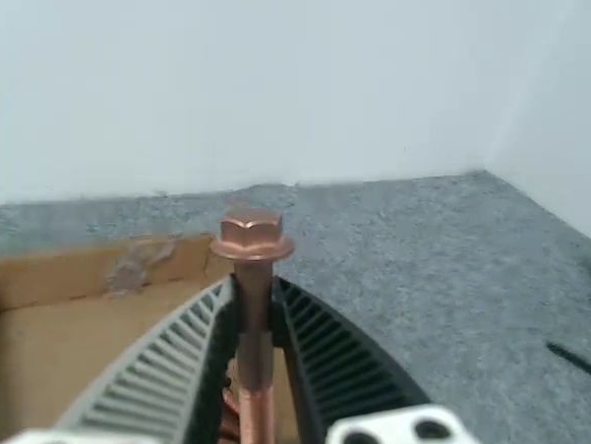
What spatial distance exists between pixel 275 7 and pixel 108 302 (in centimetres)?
26.3

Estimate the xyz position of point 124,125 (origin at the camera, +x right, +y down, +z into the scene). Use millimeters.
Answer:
(-142, -80, 383)

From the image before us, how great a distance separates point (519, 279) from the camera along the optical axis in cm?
41.1

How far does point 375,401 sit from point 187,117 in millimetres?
363

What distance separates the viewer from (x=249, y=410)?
13.9 cm

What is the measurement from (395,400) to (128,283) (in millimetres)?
266

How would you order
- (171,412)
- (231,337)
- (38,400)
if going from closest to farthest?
1. (171,412)
2. (231,337)
3. (38,400)

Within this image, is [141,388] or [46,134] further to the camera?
[46,134]

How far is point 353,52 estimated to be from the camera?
17.46 inches

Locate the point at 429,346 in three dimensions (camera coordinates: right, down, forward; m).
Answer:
(0.095, 0.088, 0.322)

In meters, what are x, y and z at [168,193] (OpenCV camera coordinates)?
(-0.123, -0.027, 0.445)

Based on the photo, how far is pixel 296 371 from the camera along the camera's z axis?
9.6 cm

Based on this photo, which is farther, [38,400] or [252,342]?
[38,400]

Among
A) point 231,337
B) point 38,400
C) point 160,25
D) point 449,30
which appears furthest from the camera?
point 449,30

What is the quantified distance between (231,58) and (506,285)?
12.07 inches

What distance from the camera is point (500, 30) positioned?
521 mm

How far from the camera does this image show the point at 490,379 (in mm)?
309

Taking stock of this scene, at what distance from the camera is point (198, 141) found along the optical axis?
1.390ft

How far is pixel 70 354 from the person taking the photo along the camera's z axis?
26.8 centimetres

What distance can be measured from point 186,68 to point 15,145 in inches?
5.64

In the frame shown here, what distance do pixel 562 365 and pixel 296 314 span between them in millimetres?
309

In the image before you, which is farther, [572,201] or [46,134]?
[572,201]

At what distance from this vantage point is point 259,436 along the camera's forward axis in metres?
0.145
